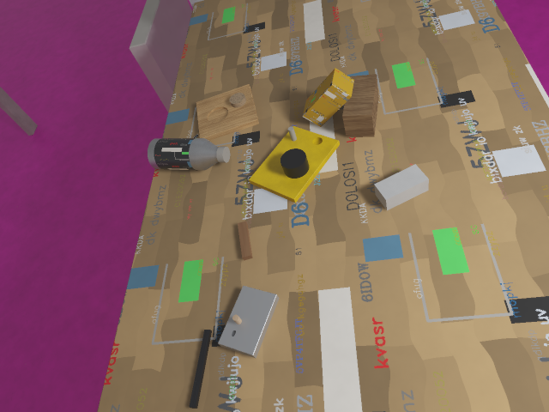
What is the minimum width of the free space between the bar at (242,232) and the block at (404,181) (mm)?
218 mm
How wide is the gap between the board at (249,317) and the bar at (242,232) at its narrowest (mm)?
51 mm
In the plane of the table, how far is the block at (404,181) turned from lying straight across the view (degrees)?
21°
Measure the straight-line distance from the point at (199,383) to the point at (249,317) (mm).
110 mm
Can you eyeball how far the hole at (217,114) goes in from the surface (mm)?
5 mm
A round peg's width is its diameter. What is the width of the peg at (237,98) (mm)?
34 mm
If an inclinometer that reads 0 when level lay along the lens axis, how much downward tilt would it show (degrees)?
51°
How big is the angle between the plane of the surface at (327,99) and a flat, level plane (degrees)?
90°
